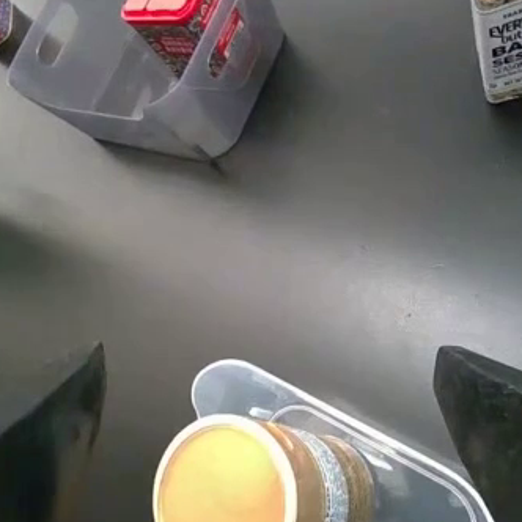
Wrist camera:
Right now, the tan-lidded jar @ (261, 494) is 7.6cm from the gripper tips.
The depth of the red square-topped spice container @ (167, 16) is 33.9cm.
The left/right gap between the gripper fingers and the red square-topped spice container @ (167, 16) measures 4.8cm to the left.
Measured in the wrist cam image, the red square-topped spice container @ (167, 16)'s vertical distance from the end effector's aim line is 10.2cm up.
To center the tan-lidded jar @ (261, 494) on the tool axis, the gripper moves 0.2cm to the right and 6.7cm down.
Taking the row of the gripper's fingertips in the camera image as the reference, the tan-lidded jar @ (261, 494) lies below it.
